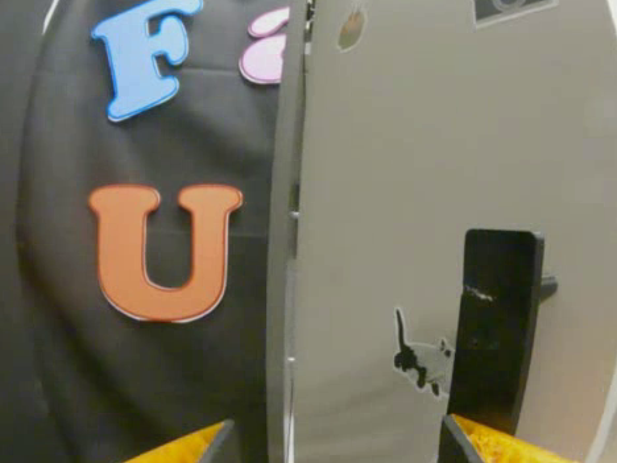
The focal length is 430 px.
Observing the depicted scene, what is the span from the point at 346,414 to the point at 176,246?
67.2 cm

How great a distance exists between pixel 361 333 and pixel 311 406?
106 millimetres

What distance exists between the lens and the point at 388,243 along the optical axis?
9.62 inches

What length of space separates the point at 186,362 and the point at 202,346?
5.9cm

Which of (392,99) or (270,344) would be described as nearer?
(392,99)

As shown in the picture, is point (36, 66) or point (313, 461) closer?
point (313, 461)

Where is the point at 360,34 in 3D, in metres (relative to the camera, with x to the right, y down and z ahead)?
(0.034, -0.161, 0.273)

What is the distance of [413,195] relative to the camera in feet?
0.74

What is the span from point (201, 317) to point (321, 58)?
71.6cm

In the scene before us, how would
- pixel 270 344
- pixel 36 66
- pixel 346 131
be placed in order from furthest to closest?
1. pixel 36 66
2. pixel 270 344
3. pixel 346 131

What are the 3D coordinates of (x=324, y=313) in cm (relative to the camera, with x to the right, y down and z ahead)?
(1.1, 6.7, 29.8)

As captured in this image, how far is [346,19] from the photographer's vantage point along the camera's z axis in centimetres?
28.9

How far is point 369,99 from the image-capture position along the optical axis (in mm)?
262

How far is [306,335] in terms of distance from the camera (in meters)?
0.32

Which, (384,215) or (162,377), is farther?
(162,377)

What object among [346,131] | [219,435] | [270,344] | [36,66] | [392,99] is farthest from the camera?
[36,66]

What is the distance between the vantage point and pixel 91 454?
82.4 cm

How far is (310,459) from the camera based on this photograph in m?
0.32

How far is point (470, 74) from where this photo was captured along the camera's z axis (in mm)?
192

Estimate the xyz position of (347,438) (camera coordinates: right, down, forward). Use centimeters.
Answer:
(2.6, 17.3, 27.6)

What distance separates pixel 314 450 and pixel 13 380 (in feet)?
2.31

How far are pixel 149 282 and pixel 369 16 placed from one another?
0.76 metres

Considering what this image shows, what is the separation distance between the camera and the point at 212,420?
888mm
